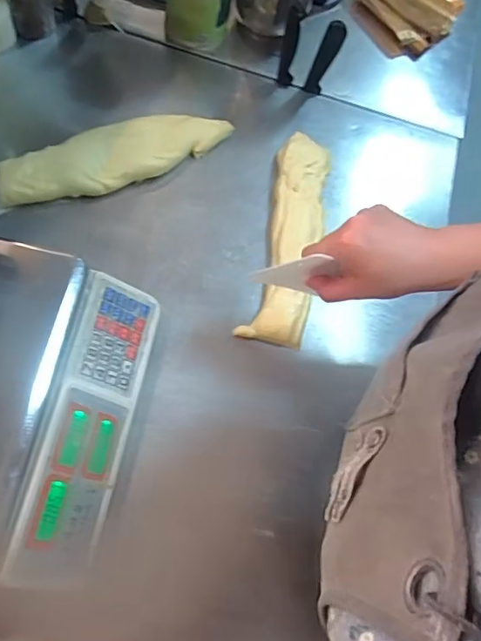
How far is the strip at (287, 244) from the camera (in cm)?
69.6
